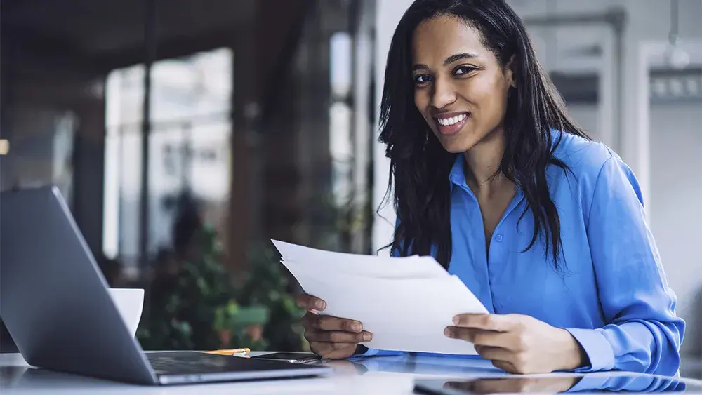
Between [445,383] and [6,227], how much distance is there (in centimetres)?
52

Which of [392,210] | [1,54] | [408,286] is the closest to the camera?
[408,286]

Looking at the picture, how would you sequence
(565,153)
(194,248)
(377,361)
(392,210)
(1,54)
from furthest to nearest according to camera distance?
(194,248) → (1,54) → (392,210) → (565,153) → (377,361)

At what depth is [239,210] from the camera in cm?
504

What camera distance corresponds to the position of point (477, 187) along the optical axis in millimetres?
1622

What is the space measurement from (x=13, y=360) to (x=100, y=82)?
322 centimetres

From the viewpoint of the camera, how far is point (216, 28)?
4895 millimetres

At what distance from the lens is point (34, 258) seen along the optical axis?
0.87 metres

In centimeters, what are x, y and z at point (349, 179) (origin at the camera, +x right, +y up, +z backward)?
(-1, 10, -438)

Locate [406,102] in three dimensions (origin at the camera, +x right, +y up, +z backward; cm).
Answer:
(12, 20, -171)

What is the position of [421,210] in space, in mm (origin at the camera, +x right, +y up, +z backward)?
(148, -26, -1666)

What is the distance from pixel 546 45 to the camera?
5.08 m

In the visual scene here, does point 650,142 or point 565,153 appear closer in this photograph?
point 565,153

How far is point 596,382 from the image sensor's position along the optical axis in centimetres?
90

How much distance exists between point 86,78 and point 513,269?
10.8 feet

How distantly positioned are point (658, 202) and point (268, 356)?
4.47 m

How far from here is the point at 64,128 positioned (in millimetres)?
4023

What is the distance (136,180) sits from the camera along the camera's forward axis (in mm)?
4297

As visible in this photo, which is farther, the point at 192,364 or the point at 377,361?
the point at 377,361

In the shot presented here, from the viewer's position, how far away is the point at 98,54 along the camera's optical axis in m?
4.20

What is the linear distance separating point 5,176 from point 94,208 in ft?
1.48

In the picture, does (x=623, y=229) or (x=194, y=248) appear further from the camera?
(x=194, y=248)

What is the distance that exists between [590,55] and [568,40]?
17cm
